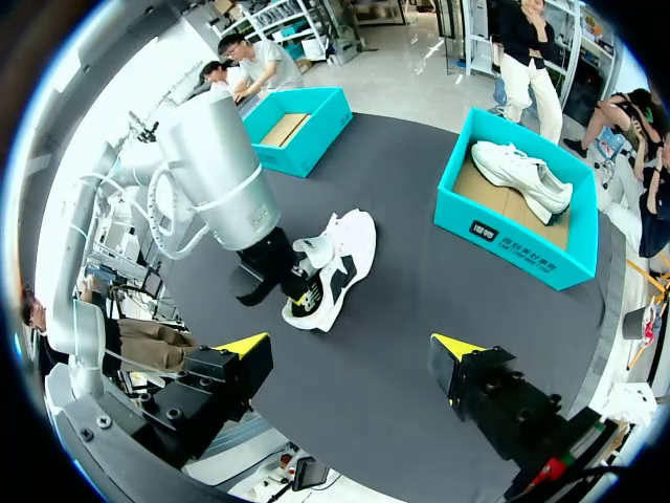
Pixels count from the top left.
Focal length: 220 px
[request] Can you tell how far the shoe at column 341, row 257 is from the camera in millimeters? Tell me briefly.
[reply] Looks like 454 millimeters.
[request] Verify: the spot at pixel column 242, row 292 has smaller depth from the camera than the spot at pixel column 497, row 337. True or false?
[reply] True
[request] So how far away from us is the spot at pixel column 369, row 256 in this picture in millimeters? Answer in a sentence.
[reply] It's about 477 millimeters away.
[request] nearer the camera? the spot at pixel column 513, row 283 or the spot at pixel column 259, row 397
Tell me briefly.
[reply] The spot at pixel column 513, row 283.
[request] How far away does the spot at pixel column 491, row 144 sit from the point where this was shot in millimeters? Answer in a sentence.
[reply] Its depth is about 420 millimeters.
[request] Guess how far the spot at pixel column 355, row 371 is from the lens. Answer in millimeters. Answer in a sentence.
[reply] Its depth is about 433 millimeters.
